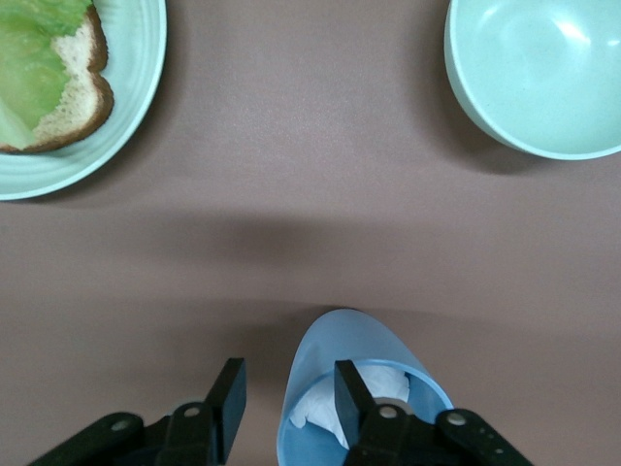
Measured along the approach axis, the fingertips are short of the blue cup at (x=351, y=335) by 0.034 m.
The TCP must translate sideways to align with the lettuce plate at (x=136, y=107), by 0.089 m to the left.
The gripper, to aim squarely at the lettuce plate at (x=136, y=107), must move in the image up.
Lining up the fingers on the blue cup at (x=351, y=335) means moving them 0.030 m to the right and 0.008 m up.
Depth-wise, along the approach, the lettuce plate at (x=136, y=107) lies in front of the fingers by 0.056 m.
